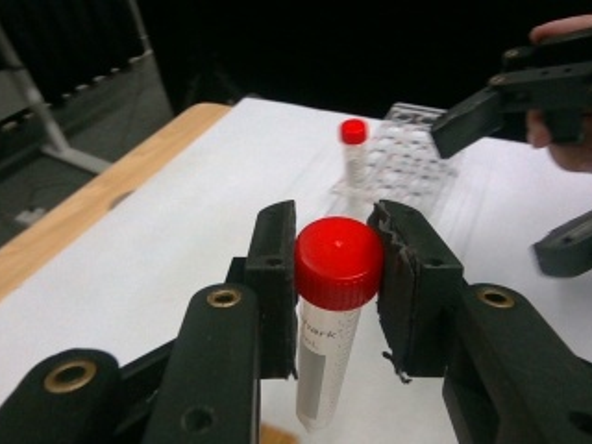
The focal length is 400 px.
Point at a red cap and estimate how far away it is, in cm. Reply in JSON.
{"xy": [337, 245], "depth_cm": 8.6}
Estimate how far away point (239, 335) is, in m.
0.061
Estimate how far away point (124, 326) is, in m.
0.335
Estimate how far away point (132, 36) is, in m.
2.307
